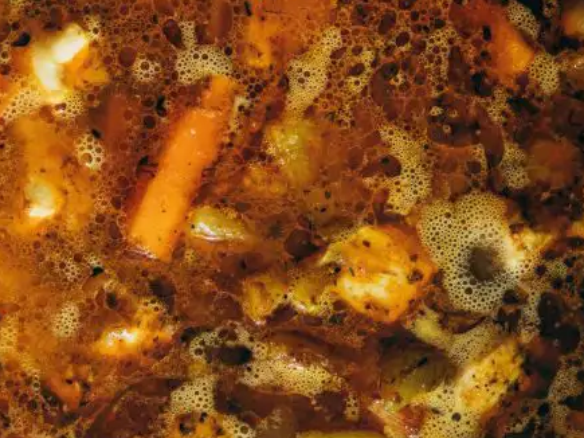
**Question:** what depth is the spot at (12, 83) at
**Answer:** approximately 41.5 cm

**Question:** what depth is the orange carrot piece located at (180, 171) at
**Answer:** approximately 41.4 cm

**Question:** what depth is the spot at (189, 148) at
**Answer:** approximately 41.4 cm

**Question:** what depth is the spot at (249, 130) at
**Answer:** approximately 41.8 cm

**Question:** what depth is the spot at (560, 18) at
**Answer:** approximately 42.0 cm

